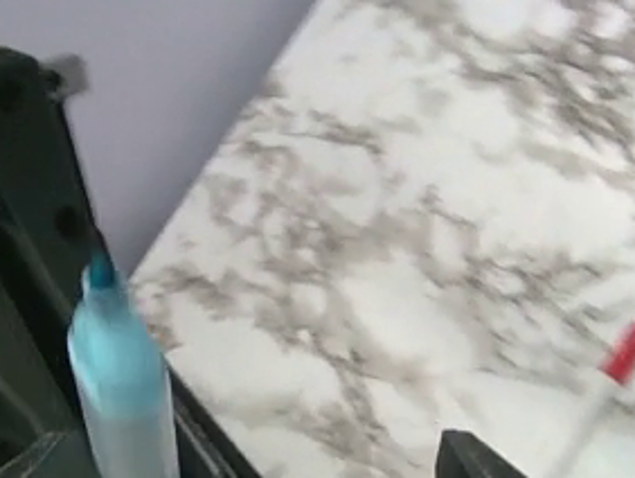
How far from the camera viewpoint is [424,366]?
20.83 inches

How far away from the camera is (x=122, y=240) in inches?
31.87

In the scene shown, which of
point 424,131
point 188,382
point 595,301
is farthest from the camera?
point 188,382

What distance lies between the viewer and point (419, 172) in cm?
60.7

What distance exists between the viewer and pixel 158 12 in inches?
29.49

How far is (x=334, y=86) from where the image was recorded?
71.1 cm

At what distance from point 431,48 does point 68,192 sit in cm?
48.4

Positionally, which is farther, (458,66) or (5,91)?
(458,66)

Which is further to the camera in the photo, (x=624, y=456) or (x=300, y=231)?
(x=300, y=231)

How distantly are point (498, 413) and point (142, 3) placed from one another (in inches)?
17.91

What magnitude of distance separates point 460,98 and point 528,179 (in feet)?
0.316

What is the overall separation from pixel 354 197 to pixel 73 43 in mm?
268

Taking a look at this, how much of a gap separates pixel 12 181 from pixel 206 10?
0.595m

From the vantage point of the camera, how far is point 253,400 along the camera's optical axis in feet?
2.008

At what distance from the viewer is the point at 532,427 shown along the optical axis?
464 millimetres

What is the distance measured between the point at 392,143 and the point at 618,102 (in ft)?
0.541

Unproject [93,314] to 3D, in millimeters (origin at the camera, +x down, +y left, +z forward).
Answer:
(13, 37, 146)

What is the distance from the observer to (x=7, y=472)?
0.119 meters

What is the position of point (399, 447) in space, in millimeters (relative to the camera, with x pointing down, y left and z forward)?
(123, -48, 513)

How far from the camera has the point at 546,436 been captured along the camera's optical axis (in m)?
0.456

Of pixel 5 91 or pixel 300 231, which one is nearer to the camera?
pixel 5 91

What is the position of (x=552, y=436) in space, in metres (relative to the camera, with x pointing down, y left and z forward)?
(0.103, -0.122, 0.454)

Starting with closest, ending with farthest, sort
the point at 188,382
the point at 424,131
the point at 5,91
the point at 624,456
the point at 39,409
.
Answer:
the point at 39,409 → the point at 5,91 → the point at 624,456 → the point at 424,131 → the point at 188,382
